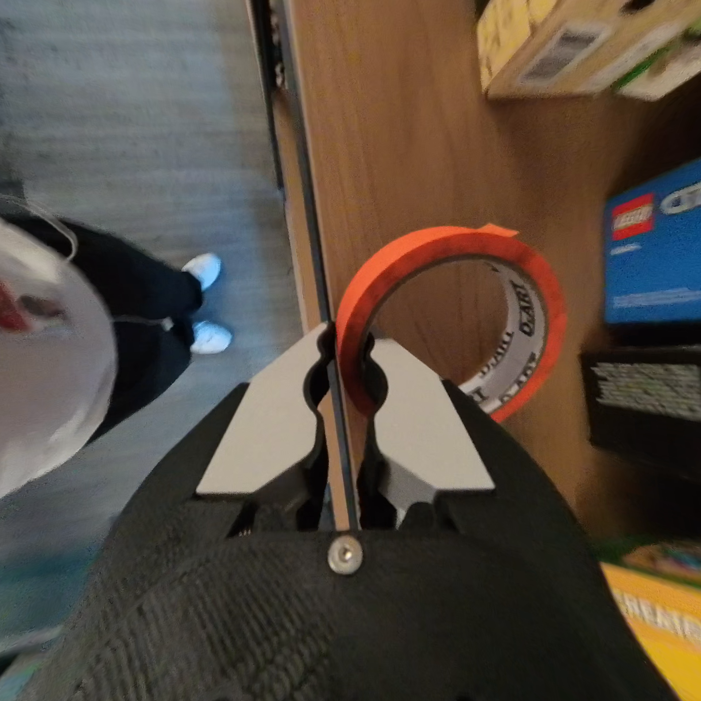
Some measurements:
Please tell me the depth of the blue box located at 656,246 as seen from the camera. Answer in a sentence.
The depth of the blue box located at 656,246 is 5.9 in.
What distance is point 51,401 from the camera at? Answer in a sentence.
The z-distance from the camera to point 51,401 is 11.3 in.
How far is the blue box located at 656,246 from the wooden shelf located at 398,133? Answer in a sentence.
The straight-line distance between the blue box located at 656,246 and the wooden shelf located at 398,133 is 5.7 in.
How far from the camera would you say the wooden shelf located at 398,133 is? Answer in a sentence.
The wooden shelf located at 398,133 has a depth from the camera of 6.1 in.
